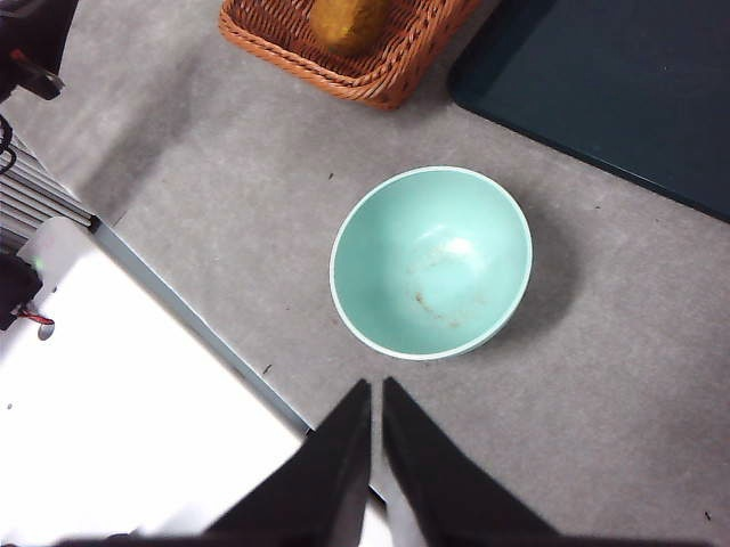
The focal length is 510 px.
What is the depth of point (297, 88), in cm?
45.8
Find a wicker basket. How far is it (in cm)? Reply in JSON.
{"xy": [343, 62], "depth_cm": 43.7}
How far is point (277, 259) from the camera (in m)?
0.40
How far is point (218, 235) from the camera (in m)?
0.43
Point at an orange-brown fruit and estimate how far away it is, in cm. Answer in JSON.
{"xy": [348, 19], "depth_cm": 40.0}
